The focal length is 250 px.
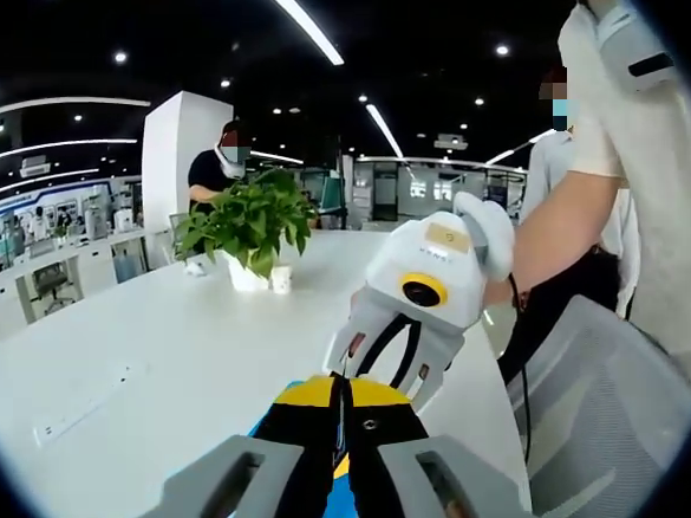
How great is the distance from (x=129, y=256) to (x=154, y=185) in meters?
1.217

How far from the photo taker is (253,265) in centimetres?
57.7

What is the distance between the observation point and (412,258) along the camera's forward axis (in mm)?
133

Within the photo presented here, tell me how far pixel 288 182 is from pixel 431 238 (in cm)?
56.9

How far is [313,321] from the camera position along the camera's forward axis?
0.514 meters

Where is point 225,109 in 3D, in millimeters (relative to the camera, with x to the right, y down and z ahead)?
(-1696, -2157, 2804)

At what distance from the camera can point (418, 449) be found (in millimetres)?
51

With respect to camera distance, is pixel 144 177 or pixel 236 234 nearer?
pixel 236 234

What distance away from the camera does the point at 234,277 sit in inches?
26.14

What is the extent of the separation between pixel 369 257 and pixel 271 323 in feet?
2.050

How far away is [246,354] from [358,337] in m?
0.308

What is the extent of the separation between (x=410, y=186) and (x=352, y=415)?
523.0cm

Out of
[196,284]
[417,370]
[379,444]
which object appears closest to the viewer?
[379,444]

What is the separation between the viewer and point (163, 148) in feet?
7.332

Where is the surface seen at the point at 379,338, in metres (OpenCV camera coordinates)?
(0.024, 0.055, 0.165)

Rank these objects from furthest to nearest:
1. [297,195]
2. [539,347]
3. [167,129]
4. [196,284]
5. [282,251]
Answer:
[167,129], [282,251], [196,284], [297,195], [539,347]

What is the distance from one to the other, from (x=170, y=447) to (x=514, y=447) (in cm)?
40.9

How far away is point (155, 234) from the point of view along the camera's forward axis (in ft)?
7.666

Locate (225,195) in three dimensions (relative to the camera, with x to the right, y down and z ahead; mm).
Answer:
(-326, -175, 610)

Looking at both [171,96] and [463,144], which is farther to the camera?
[463,144]

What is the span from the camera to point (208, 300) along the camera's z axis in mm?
589

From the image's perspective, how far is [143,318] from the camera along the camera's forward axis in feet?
1.505

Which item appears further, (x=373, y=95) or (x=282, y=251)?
(x=373, y=95)
